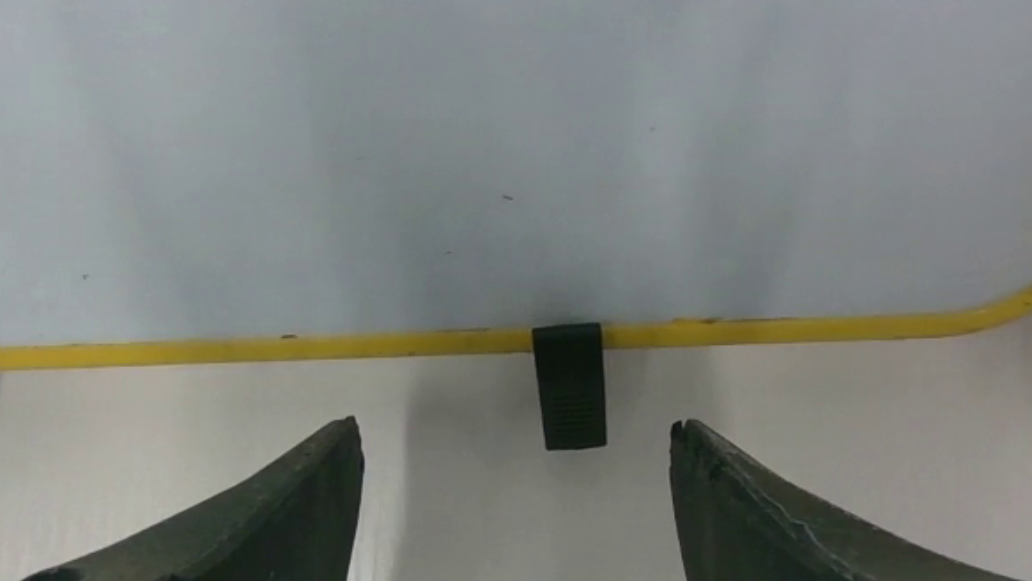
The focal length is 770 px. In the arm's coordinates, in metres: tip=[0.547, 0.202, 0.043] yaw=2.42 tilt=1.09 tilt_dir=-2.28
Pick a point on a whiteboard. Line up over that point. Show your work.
Whiteboard: pixel (147, 131)
Going straight down, the gripper lands at: (518, 443)
Gap right in the image ≈ -0.055 m
Gap up in the image ≈ 0.042 m
Image right, in the arm's axes = (cos(yaw), sin(yaw)) = (cos(2.42), sin(2.42)) = (-0.751, 0.661)
Image up, in the arm's axes = (-sin(yaw), cos(yaw)) = (-0.661, -0.751)
Move = gap right × image right + gap up × image up = -0.055 × (-0.751, 0.661) + 0.042 × (-0.661, -0.751) = (0.014, -0.068) m
Target = tip + move = (0.547, 0.202) + (0.014, -0.068) = (0.561, 0.134) m
Distance to move = √(0.014² + (-0.068)²) = 0.069 m
Lined up before moving (within 0.02 m)? 0.069 ≥ 0.02, so no
